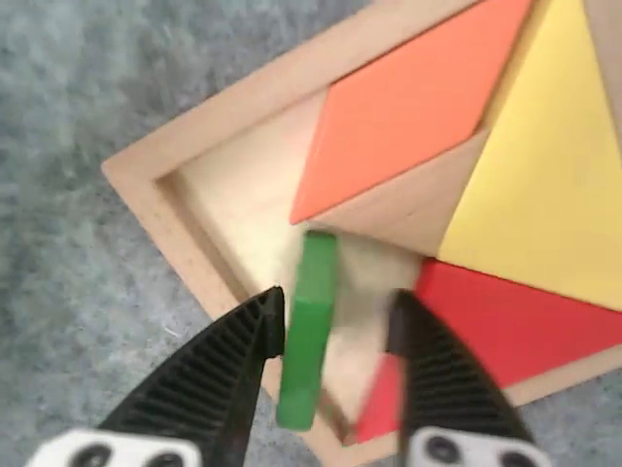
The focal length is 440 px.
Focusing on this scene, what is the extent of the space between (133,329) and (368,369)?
74 mm

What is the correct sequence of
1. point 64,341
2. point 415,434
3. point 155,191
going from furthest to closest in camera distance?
point 64,341, point 155,191, point 415,434

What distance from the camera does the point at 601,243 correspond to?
114 mm

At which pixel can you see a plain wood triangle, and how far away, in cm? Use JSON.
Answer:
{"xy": [407, 209], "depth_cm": 11.3}

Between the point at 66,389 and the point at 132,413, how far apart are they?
85 mm

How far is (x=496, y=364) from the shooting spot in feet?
0.427

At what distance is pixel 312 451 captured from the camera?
0.155 meters

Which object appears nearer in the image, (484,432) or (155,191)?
(484,432)

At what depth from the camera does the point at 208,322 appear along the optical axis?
0.136 meters

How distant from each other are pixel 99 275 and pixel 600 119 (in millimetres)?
137

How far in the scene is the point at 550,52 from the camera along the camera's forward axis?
0.318 feet

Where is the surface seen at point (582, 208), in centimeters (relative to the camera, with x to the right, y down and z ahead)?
(6.9, -0.5, 11.0)

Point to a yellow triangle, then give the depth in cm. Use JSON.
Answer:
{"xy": [544, 174], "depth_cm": 10.7}

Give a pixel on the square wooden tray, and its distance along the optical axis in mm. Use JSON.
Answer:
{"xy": [145, 185], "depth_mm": 116}

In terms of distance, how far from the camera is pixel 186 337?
0.454 feet

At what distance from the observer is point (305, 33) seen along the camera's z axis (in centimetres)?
10.4

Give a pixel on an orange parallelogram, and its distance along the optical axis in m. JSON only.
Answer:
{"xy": [407, 108], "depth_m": 0.104}

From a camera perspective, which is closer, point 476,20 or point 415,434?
point 415,434

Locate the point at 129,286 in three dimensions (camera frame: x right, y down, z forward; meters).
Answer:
(-0.052, 0.017, 0.131)

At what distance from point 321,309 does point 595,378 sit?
10.3 centimetres

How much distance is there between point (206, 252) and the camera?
0.123m
